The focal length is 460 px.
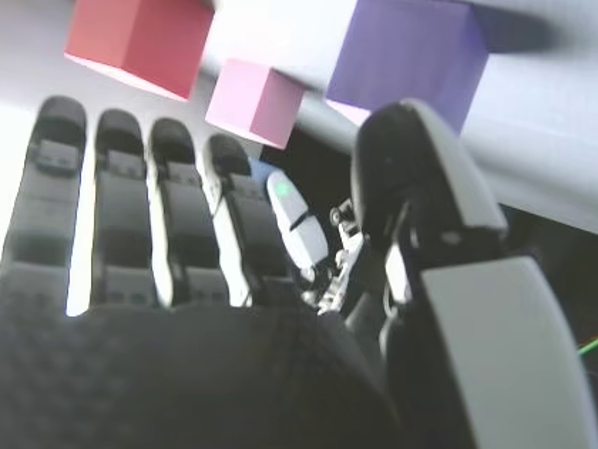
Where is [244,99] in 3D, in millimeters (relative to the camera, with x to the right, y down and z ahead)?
(-49, -111, 409)

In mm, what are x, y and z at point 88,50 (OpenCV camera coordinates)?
(-122, -101, 259)

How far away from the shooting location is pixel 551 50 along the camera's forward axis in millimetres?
192

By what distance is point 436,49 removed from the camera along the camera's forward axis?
0.178 metres

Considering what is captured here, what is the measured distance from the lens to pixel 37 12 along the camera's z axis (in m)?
0.382

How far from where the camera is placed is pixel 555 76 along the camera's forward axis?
217 millimetres

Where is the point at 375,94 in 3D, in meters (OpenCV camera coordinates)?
(0.030, -0.051, 0.185)

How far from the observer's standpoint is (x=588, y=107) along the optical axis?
0.241m

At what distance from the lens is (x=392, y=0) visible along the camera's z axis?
7.32 inches

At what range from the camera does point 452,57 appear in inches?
6.90

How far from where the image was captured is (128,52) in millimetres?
248

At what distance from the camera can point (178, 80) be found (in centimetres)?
28.4
